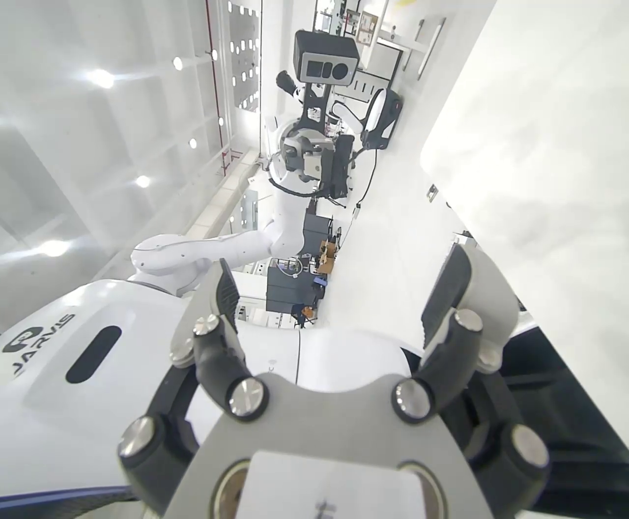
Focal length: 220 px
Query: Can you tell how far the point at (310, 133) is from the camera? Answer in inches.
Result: 11.4 inches
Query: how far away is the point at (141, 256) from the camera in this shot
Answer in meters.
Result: 0.456 meters
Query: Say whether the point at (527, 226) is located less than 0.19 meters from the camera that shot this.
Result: No
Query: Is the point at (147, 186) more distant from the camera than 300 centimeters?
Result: Yes
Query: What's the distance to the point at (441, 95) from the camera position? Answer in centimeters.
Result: 188.8 centimeters
